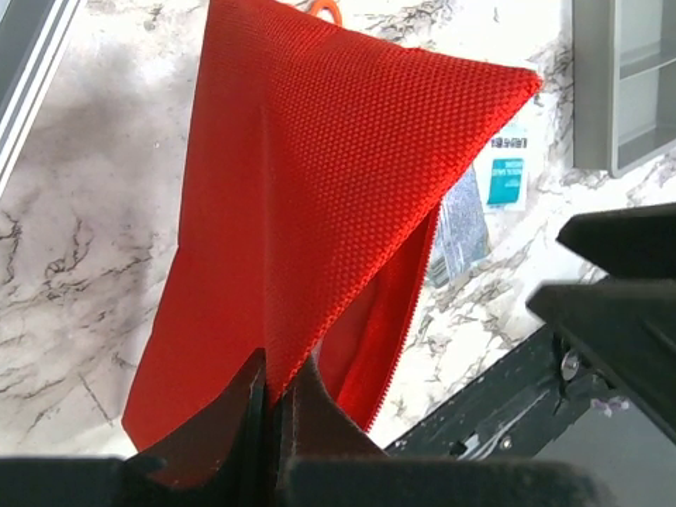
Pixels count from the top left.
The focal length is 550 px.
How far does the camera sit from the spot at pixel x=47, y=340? 22.3 centimetres
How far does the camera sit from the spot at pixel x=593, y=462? 58.8 centimetres
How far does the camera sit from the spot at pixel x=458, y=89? 10.0 centimetres
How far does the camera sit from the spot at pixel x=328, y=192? 10.5 centimetres
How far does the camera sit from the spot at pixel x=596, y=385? 55.4 centimetres
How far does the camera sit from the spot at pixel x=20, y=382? 21.8 centimetres
